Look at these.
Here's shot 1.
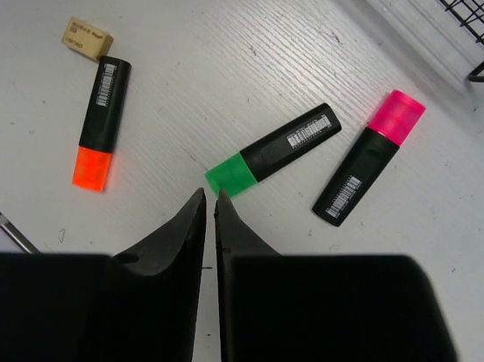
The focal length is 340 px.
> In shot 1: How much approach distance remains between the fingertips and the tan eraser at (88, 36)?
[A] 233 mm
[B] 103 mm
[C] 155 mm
[C]
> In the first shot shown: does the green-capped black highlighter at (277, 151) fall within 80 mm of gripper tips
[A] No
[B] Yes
[A]
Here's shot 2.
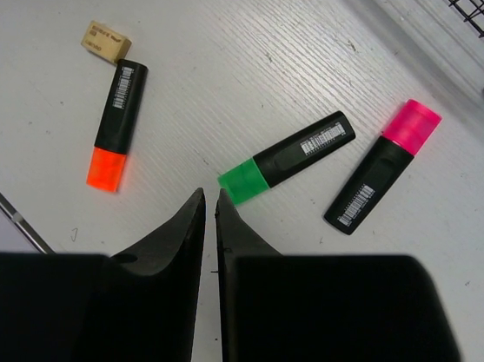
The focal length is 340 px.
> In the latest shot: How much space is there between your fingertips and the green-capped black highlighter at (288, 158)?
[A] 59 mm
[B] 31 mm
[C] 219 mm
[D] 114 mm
[D]
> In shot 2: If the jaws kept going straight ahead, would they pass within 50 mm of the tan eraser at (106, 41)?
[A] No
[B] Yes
[A]
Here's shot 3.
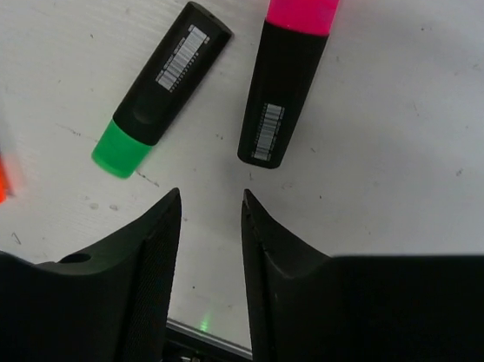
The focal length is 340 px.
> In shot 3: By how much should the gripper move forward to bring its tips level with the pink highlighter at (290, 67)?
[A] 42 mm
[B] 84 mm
[A]
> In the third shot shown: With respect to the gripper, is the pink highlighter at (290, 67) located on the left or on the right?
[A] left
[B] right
[B]
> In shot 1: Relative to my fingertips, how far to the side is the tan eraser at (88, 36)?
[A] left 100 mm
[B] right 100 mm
[A]
